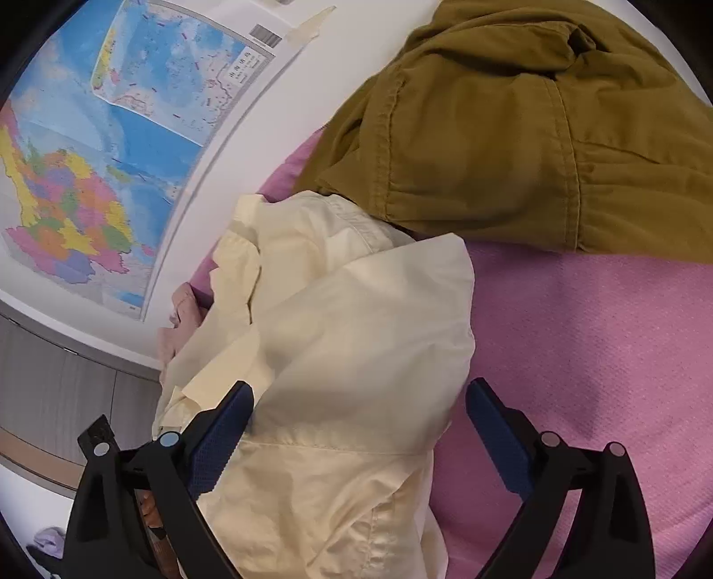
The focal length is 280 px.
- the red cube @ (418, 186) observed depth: Not in the image.
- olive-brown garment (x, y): (513, 133)
